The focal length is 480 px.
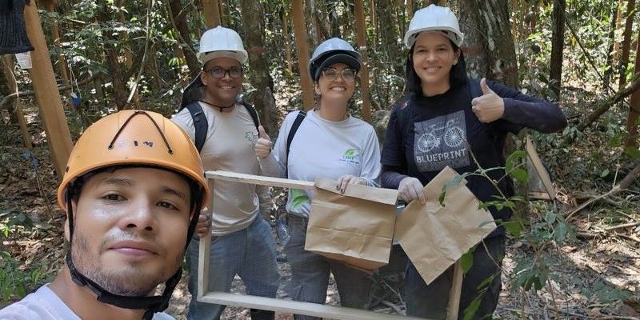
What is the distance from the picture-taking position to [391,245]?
2.06m

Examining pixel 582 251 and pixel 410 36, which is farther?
pixel 582 251

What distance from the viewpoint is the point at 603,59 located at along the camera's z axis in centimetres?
965

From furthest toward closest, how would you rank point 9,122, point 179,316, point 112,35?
point 9,122
point 112,35
point 179,316

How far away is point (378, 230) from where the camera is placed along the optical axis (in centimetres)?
204

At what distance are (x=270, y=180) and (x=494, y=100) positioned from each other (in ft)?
3.14

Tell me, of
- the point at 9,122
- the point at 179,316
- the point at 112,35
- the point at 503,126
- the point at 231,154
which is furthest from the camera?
the point at 9,122

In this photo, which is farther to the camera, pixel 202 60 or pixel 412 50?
pixel 202 60

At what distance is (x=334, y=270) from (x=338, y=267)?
0.04m

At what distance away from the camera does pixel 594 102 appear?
7.90 metres

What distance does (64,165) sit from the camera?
2.65 m

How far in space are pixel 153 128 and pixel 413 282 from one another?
55.3 inches

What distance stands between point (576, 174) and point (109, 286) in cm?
623

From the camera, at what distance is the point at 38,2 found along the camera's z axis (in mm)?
5324

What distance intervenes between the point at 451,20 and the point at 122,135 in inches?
57.2

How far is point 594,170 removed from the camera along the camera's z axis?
239 inches

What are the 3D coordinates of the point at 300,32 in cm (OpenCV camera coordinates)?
(-18, -119, 447)

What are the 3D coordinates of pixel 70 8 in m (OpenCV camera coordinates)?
(-3.69, -2.23, 7.09)

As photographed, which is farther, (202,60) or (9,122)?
(9,122)

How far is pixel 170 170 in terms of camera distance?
1230 millimetres

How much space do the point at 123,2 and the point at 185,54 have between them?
1169 millimetres

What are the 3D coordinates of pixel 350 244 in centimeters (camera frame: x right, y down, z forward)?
(13, 36, 207)

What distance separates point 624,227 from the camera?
15.1 feet
